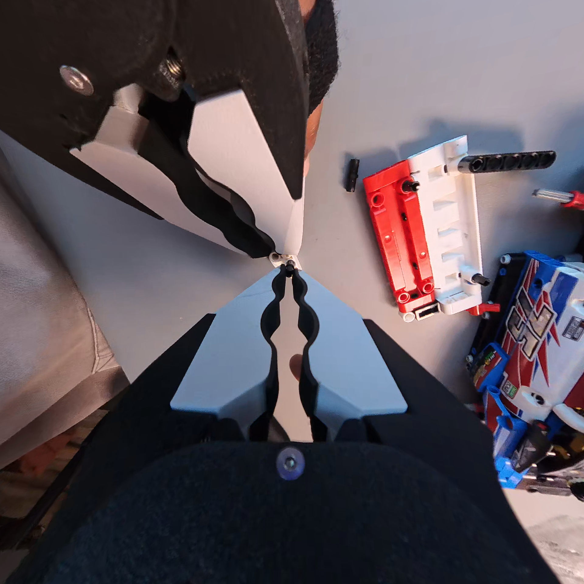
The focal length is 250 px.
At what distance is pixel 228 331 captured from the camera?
3.44 inches

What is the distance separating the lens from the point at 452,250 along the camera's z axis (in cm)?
14.7

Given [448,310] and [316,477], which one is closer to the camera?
[316,477]

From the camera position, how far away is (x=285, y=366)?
0.218m

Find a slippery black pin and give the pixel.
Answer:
[289,269]

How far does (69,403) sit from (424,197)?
29.5 cm

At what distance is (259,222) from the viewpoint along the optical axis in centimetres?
10.6

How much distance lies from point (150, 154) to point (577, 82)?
18.0 cm

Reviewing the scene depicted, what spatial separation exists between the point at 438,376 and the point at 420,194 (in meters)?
0.152

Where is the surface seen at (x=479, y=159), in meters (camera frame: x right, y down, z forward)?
(0.083, -0.059, 0.109)

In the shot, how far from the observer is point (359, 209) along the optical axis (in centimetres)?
14.5

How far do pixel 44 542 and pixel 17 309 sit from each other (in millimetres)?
191

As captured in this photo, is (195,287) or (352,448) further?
(195,287)

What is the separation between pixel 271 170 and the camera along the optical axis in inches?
3.09

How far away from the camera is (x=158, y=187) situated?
9.2 centimetres

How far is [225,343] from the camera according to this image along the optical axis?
0.083 m

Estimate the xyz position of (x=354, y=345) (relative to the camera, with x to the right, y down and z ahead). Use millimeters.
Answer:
(21, 18, 82)

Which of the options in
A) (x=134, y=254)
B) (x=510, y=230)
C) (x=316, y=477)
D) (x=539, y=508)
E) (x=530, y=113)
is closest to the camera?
(x=316, y=477)
